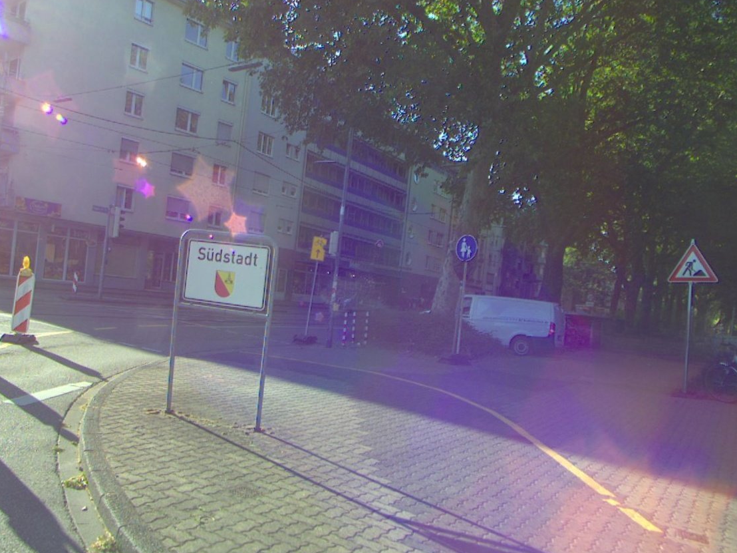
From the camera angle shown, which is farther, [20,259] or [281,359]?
[20,259]

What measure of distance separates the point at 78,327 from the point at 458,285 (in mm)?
11272

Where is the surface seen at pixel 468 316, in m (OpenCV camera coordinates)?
(3.29, 1.31, 22.77)

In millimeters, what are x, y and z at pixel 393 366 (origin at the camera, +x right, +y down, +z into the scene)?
(499, 1864, 14302)

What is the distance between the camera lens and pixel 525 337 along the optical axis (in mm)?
22204

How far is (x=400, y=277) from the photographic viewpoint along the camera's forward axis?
66.1 m

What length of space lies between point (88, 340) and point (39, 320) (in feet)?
11.0

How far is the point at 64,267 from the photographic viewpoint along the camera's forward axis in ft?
114

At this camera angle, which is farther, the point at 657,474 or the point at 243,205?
the point at 243,205

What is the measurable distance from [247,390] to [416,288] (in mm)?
64151

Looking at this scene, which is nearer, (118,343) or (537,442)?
(537,442)

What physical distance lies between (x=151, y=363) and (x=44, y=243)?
27232 mm

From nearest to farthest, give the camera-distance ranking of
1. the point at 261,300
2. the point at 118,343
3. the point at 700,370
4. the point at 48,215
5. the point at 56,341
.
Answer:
the point at 261,300 < the point at 56,341 < the point at 118,343 < the point at 700,370 < the point at 48,215

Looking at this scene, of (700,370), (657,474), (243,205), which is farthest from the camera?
(243,205)

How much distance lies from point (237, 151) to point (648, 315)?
3997 cm

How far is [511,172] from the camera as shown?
17.1m

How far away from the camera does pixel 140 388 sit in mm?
7615

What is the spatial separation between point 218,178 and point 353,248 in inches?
876

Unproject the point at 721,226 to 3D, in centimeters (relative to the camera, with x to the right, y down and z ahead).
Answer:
(974, -133, 1998)

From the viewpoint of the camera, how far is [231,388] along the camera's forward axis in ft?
27.9

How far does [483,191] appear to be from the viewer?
20.4 m

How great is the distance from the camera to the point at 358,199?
2364 inches

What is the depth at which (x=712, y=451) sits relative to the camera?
846cm
